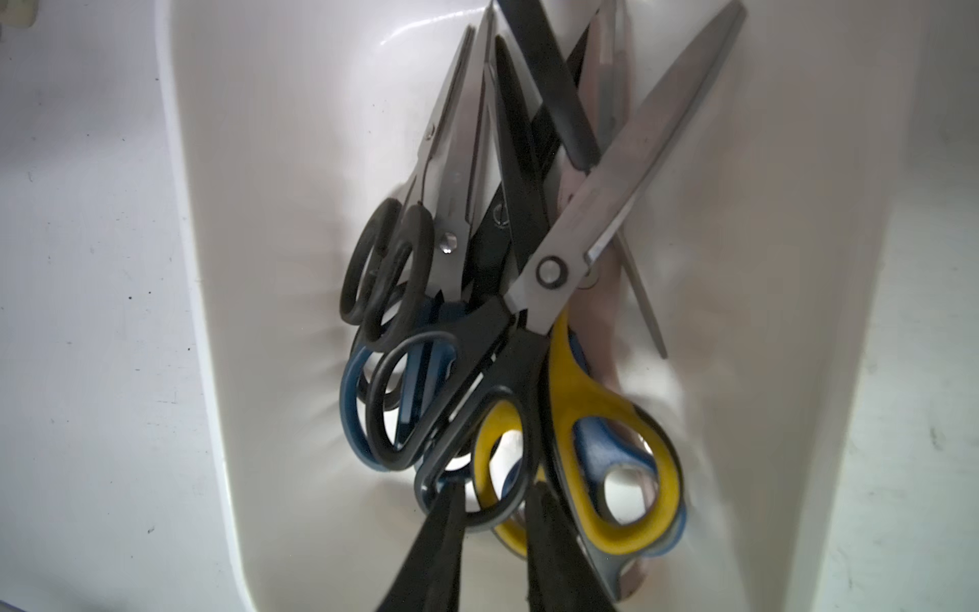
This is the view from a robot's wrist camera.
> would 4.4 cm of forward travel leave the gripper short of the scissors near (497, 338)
no
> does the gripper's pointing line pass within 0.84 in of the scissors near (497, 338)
no
